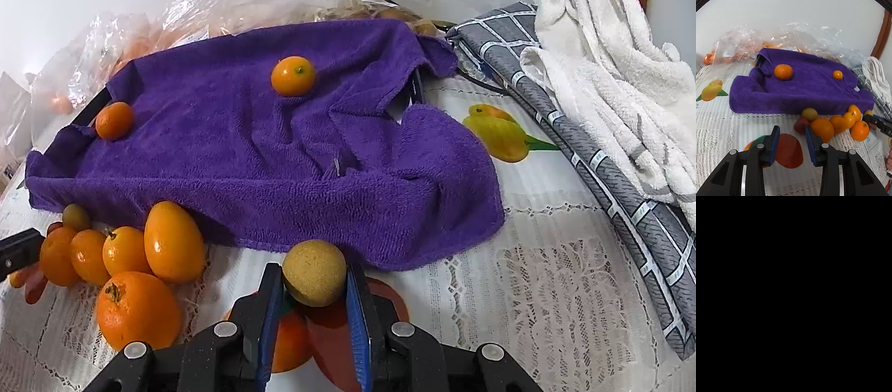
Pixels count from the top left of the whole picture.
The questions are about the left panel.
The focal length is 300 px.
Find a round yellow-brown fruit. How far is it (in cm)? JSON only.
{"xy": [315, 271], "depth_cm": 10.9}
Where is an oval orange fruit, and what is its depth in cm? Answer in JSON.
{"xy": [174, 242], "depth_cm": 12.5}
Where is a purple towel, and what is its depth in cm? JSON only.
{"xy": [259, 157], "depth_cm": 17.8}
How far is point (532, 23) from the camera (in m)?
0.193
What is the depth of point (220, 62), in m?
0.284
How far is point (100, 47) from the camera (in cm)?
29.5
